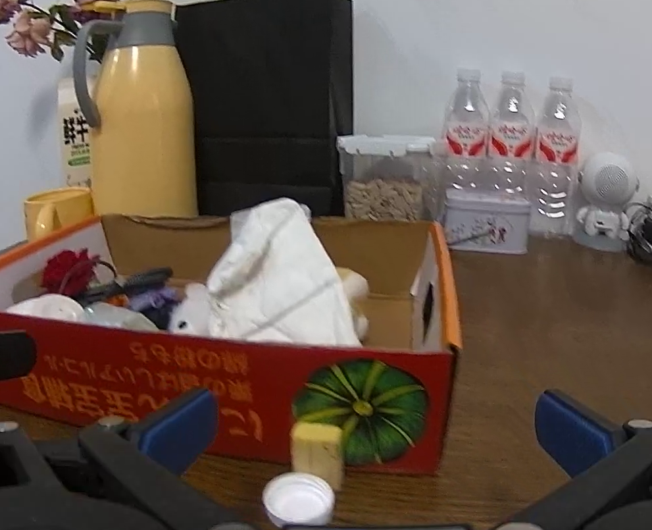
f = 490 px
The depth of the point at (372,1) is 632 millimeters.
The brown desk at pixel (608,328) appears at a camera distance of 355 millimeters.
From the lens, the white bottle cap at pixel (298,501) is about 191 millimeters away.
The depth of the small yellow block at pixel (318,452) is 201 millimeters.
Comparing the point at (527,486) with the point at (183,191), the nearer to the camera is the point at (527,486).
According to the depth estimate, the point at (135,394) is 224 millimeters from the camera.
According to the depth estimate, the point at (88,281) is 332 millimeters from the camera.
